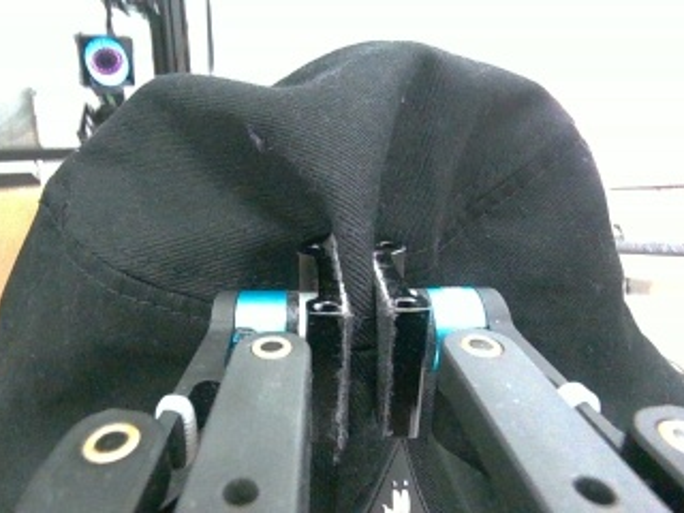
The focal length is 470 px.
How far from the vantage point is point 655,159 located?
4.866 ft

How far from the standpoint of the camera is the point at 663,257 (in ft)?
4.265

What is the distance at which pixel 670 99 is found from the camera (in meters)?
1.438

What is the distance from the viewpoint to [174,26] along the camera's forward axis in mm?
1292

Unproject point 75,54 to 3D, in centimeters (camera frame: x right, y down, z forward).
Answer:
(-63.4, -48.3, 104.7)

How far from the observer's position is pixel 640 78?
144.6 cm

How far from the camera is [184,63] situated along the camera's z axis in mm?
1340

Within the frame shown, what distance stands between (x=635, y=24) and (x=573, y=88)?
219 mm

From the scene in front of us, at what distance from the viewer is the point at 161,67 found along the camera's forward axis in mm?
1310

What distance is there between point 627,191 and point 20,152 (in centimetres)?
175.3

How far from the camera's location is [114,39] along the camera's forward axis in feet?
3.522

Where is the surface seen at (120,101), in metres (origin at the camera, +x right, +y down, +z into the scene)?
(-0.562, -0.395, 1.130)

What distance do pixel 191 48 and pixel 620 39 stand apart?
4.178 ft

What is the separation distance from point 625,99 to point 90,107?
5.016ft

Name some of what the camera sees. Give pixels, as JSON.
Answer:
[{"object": "black hat", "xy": [274, 193]}]
